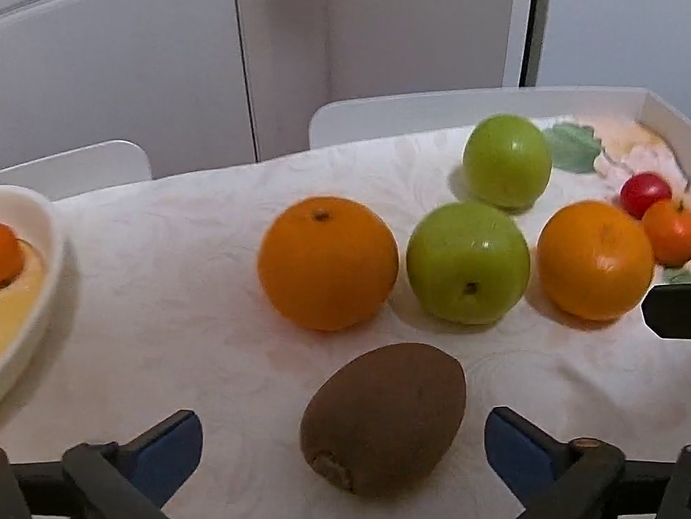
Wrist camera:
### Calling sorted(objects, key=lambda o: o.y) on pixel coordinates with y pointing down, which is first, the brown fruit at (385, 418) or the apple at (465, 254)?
the apple

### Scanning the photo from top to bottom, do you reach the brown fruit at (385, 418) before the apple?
no

